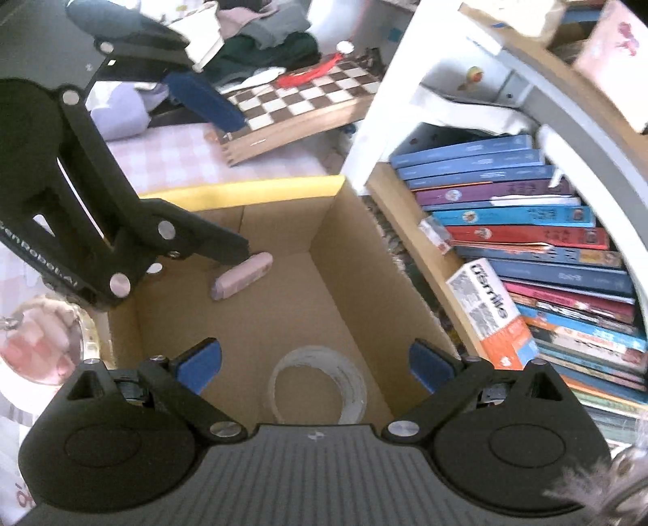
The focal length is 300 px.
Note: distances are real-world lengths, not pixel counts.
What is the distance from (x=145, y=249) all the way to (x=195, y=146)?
1.316ft

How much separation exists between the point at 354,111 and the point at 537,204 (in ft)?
0.960

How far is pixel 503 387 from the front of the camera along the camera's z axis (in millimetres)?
73

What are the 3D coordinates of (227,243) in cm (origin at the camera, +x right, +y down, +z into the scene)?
(-3.5, -1.1, 12.2)

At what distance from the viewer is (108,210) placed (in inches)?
3.06

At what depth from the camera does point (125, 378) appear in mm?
72

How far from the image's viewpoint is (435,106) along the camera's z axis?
31.6 centimetres

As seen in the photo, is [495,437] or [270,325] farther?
[270,325]

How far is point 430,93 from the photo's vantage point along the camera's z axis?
31.5 centimetres

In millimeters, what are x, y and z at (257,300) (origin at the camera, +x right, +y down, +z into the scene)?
(-57, 32, 308)

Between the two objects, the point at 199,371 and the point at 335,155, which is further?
the point at 335,155

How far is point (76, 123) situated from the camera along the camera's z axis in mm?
68

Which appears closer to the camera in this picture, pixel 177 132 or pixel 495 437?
pixel 495 437

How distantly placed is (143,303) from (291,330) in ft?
0.497

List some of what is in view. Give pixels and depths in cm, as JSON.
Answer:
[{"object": "tape roll", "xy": [320, 384], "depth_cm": 26.7}, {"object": "box", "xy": [365, 263], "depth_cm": 27.3}, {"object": "wooden chessboard", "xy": [308, 101], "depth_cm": 39.7}]

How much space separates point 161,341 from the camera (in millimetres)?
251

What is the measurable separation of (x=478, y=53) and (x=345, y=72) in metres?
0.225

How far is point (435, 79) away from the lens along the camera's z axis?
343 mm
